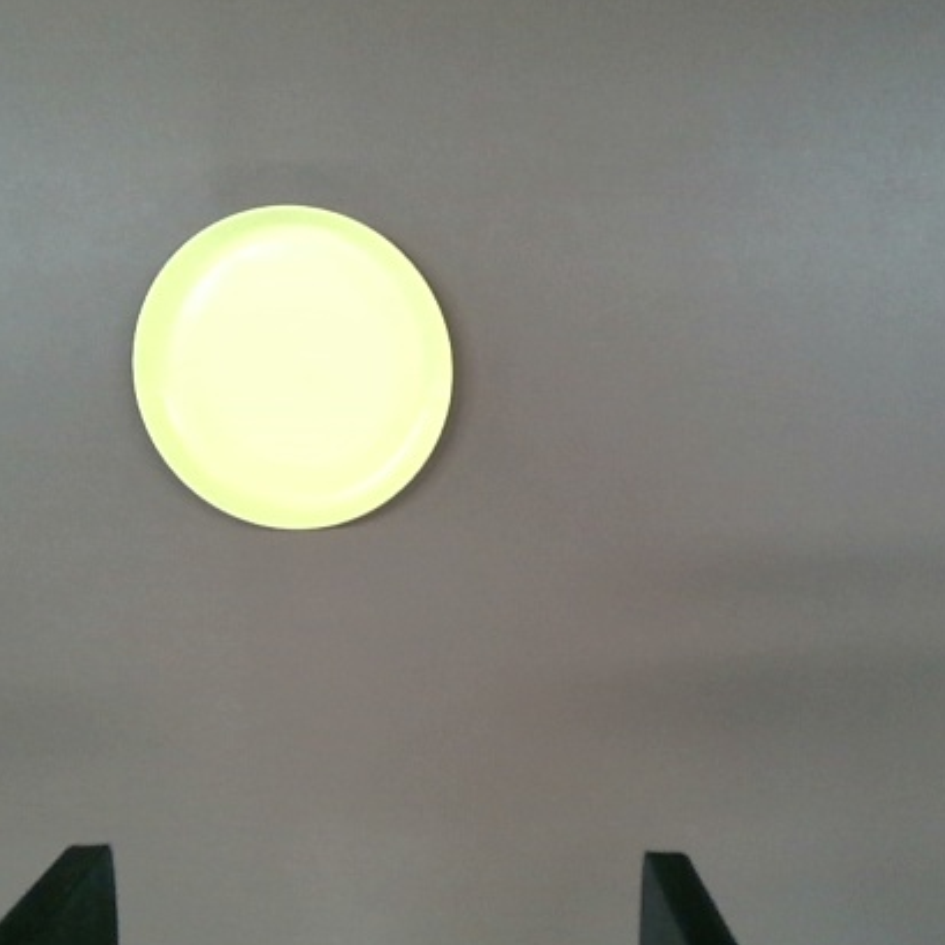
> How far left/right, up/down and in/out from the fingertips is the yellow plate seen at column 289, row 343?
7.9 cm left / 13.8 cm up / 38.5 cm forward.
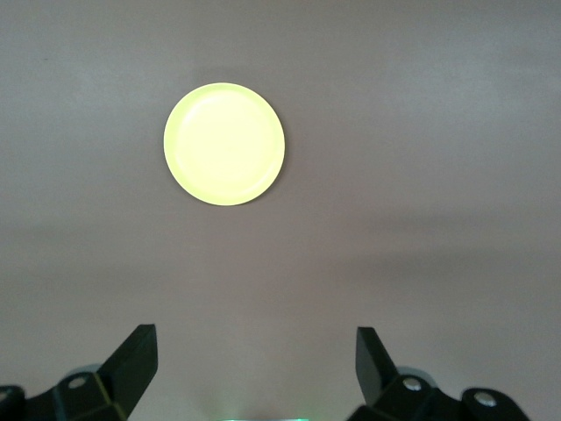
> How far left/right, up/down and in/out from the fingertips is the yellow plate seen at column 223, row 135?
7.9 cm left / 13.6 cm up / 38.6 cm forward.
